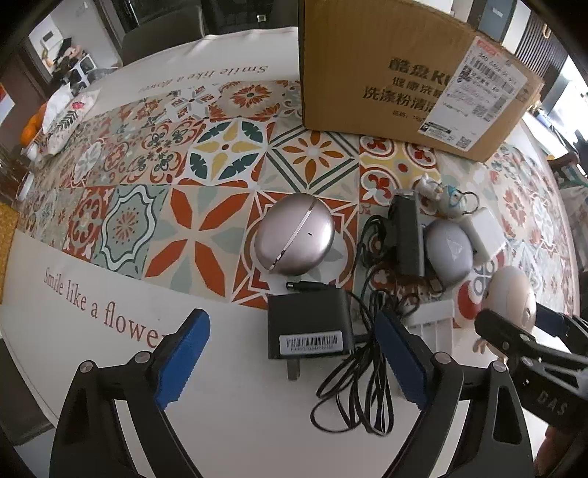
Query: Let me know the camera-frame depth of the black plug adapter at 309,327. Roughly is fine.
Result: 5 inches
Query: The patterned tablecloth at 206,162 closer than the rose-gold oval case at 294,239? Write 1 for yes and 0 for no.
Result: 0
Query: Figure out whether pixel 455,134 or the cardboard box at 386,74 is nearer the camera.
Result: the cardboard box at 386,74
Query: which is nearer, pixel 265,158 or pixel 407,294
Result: pixel 407,294
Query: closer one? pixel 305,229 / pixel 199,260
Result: pixel 305,229
